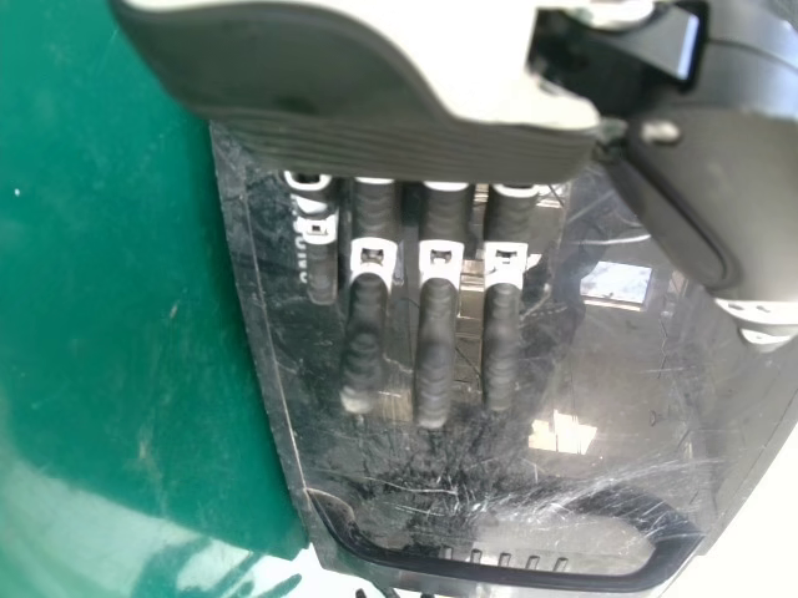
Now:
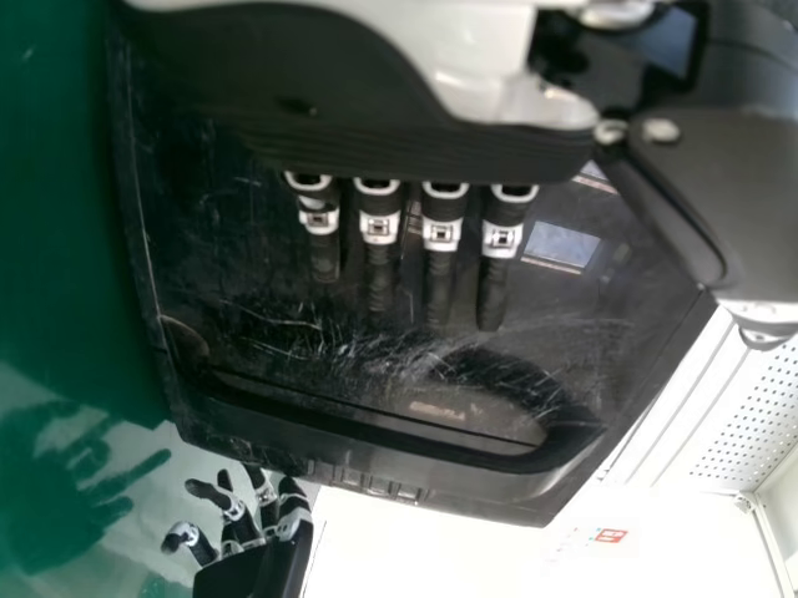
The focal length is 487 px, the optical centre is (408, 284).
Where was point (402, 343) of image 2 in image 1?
[528, 499]
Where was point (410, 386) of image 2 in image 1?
[536, 528]
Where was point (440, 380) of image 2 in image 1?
[562, 521]
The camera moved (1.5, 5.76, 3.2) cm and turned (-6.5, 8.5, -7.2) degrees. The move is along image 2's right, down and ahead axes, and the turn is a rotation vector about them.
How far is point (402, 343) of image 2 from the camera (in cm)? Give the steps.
In image 1: (528, 499)
Lens distortion: too large to triangulate
Estimated depth ≈ 19.5 cm
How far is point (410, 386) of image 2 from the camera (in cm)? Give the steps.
In image 1: (536, 528)
Lens distortion: too large to triangulate
Estimated depth ≈ 20.7 cm
